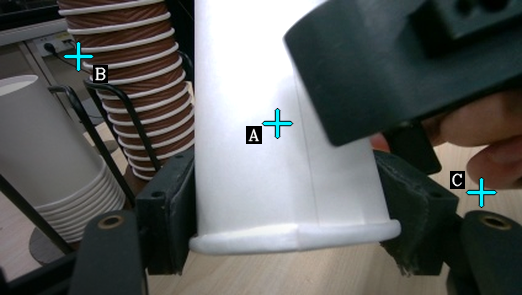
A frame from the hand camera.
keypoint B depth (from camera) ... 1364 mm
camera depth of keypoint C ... 245 mm
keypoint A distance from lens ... 67 mm
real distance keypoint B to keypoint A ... 1671 mm
